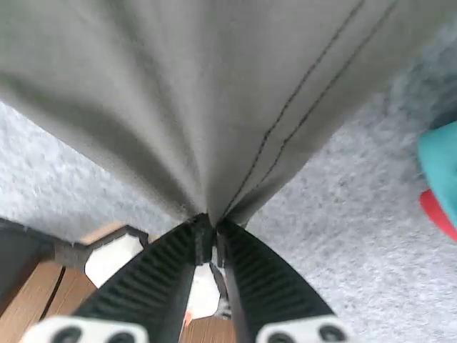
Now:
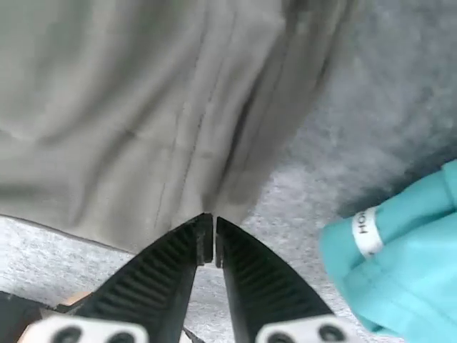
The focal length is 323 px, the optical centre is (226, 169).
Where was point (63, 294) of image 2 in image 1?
[88, 227]
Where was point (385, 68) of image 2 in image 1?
out of view
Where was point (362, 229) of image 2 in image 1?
out of view
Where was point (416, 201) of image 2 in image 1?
out of view
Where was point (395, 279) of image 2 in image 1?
out of view
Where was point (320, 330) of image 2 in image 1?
on the gripper
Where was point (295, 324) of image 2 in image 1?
on the gripper
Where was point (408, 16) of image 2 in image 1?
out of view
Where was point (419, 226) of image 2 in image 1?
out of view
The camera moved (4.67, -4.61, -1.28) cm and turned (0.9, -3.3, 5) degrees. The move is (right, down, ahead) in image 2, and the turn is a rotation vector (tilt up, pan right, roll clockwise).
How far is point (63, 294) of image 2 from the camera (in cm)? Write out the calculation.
Same point in image 1: (88, 227)
Lens distortion: small
Without the rotation = (88, 227) rotated by (-0.9, 3.3, -5) degrees = (115, 242)
Parallax in x = 115 − 63 = 52 px
Pixels from centre = 115 − 226 = -111 px
Depth = (focal length × move right − pixels from centre × move ahead) / parallax = (323 × 4.67 − (-111) × (-1.28)) / 52 = (1508.41 − 142.08) / 52 = 1366.33 / 52 = 26.3 cm
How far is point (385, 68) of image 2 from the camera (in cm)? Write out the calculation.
Same point in image 1: out of view, so can't triangulate
Depth ≈ 11.0 cm
